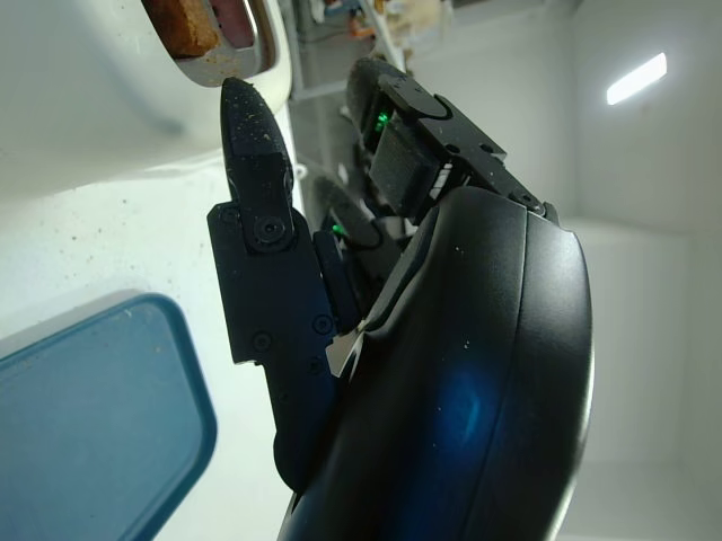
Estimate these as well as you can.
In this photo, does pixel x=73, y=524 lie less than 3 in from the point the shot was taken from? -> No
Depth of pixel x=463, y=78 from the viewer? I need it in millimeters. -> 3223 mm
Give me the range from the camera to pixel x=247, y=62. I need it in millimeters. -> 144 mm
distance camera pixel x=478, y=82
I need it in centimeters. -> 320.1 cm
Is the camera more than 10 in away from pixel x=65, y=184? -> No
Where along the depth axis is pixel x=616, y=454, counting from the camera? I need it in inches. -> 111.8 in
